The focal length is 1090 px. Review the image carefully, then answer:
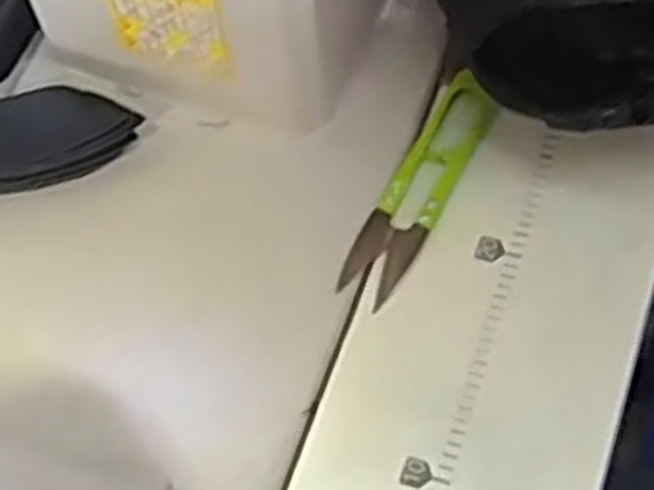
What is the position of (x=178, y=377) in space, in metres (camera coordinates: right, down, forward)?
(-0.059, 0.053, 0.434)

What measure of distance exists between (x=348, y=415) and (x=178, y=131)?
15.1cm

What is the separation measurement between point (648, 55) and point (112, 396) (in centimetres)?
24.6

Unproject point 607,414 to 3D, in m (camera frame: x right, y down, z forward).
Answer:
(0.106, 0.064, 0.402)

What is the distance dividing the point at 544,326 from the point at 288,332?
10.3cm

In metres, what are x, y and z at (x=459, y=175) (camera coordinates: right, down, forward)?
(0.057, -0.030, 0.464)

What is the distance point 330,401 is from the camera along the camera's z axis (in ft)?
1.40

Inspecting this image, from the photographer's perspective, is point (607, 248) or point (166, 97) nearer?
point (607, 248)

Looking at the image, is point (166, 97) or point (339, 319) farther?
point (166, 97)

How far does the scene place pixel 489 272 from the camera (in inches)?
17.52

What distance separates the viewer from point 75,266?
459mm

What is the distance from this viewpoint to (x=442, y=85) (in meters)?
0.49

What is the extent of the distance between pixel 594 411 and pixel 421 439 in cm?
6.7

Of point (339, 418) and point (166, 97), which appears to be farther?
point (166, 97)

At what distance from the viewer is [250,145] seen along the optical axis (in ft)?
1.56

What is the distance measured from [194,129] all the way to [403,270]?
0.11m

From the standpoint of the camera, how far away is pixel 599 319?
424 millimetres

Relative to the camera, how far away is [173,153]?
18.90 inches

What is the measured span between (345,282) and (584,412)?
0.11 m

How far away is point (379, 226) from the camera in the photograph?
45.9 cm

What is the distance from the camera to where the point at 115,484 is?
0.41 meters
